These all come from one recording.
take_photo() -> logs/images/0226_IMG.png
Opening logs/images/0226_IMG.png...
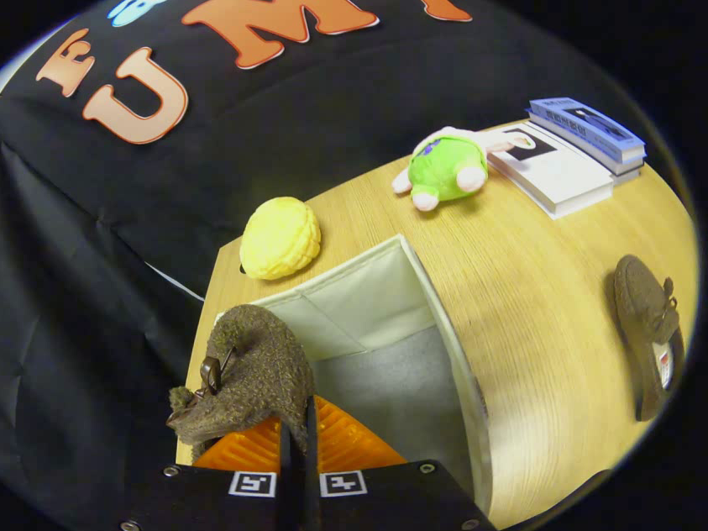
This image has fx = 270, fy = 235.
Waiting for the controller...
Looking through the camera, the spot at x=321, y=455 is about 3.0 in away.
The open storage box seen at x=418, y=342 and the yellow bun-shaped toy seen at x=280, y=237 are 10.9 in apart.
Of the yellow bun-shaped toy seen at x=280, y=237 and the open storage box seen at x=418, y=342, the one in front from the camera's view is the open storage box.
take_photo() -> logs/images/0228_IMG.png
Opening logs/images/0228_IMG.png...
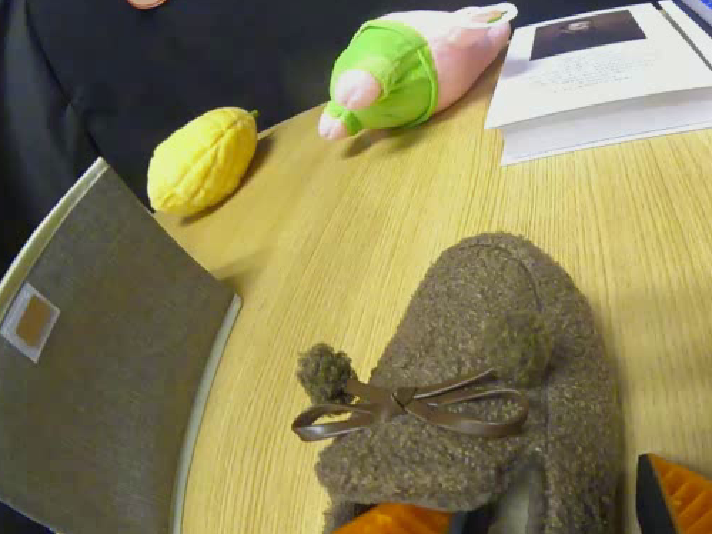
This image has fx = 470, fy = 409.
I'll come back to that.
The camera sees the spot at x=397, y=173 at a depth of 15.7 in.
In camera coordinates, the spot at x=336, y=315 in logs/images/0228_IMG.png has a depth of 12.1 in.
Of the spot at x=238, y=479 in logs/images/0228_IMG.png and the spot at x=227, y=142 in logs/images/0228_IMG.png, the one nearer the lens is the spot at x=238, y=479 in logs/images/0228_IMG.png.
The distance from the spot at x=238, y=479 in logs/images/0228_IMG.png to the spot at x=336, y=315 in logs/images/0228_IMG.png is 5.4 in.
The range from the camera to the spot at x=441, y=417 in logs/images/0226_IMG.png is 9.3 in.
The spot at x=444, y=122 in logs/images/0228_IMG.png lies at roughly 16.4 in from the camera.
